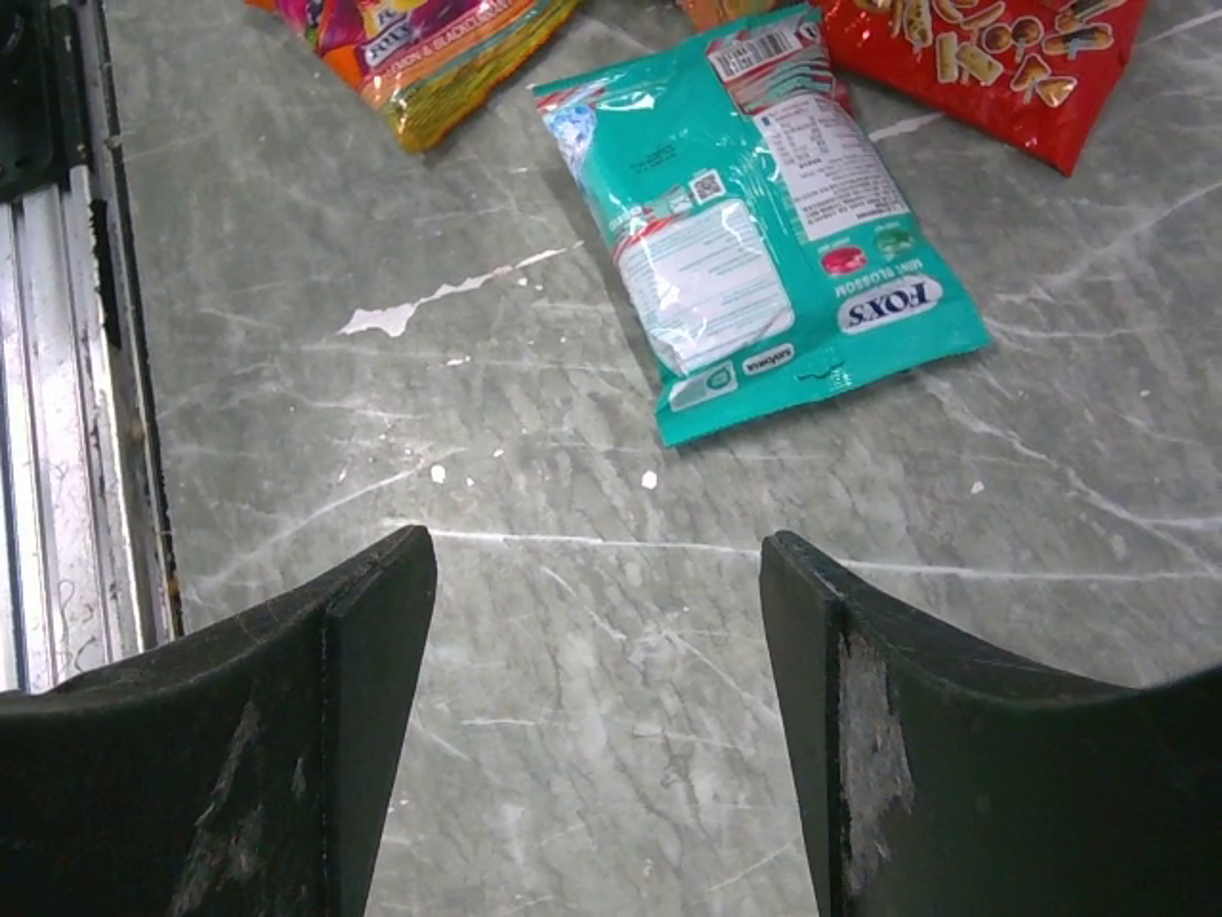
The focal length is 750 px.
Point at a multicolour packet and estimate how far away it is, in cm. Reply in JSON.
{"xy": [787, 281], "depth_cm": 29.7}
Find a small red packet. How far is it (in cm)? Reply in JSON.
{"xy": [1028, 71], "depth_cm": 30.8}
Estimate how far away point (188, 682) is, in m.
0.069
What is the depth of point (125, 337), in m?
0.384
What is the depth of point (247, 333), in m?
0.369
